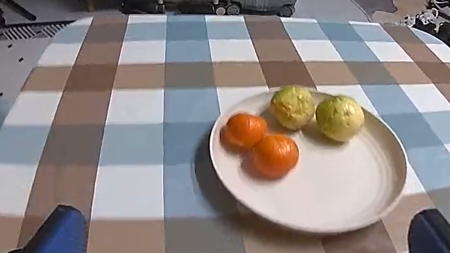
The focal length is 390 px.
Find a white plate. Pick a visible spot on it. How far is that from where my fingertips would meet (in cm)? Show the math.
Where the fingertips would meet: at (246, 199), depth ≈ 13.1 cm
White plate: at (342, 187), depth ≈ 36.2 cm
Ahead = object depth - fingertip depth = 36.2 - 13.1 = 23.1 cm
Right of the fingertips ≈ 9.3 cm
Down from the fingertips ≈ 5.2 cm
Total distance = √(ahead² + right² + down²) = √(23.1² + 9.3² + 5.2²) = 25.4 cm
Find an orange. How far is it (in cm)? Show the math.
Position in the image: (275, 156)
Opposite edges: (251, 156), (298, 156)
Size in pixels = 298 - 251 = 47 px
True size ≈ 4.3 cm
Depth = focal length × true size / size in pixels = 390 × 4.3 / 47 = 35.7 cm
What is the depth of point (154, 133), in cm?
40.8
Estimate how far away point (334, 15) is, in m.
1.905
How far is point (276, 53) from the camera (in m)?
0.573
